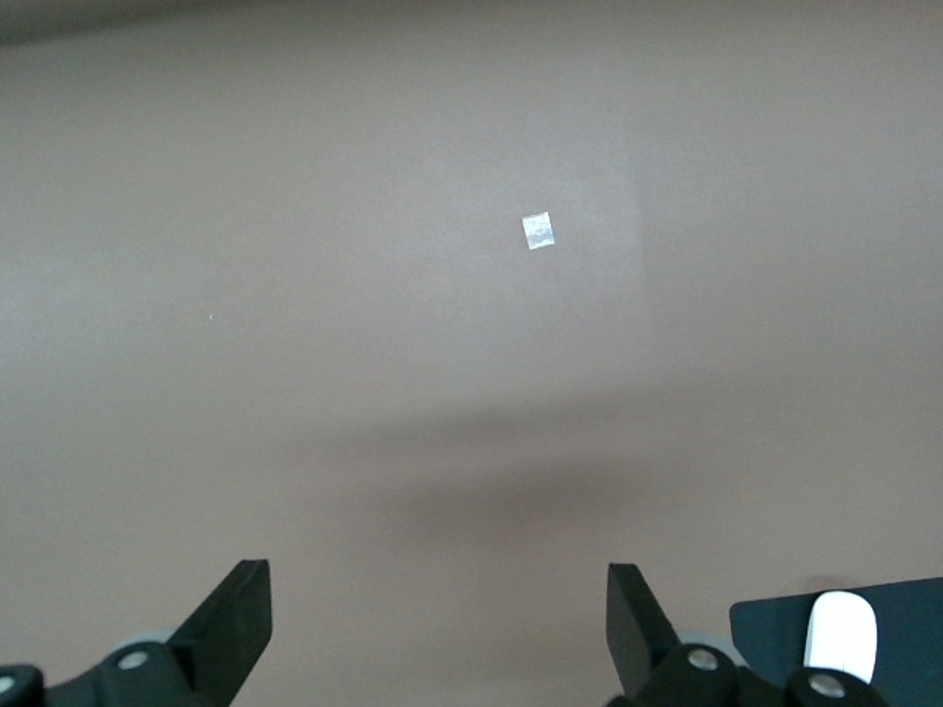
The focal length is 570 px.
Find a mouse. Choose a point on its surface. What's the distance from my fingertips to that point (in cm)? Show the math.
Where the fingertips would meet: at (440, 575), depth: about 16.4 cm
Mouse: at (840, 635), depth: about 52.3 cm
Ahead = object depth - fingertip depth = 52.3 - 16.4 = 35.9 cm
Right of the fingertips: about 34.7 cm
Down from the fingertips: about 19.3 cm
Distance = sqrt(ahead^2 + right^2 + down^2) = sqrt(35.9^2 + 34.7^2 + 19.3^2) = 53.5 cm
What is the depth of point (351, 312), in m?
0.54
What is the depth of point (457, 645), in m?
0.57
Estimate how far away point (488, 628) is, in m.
0.56
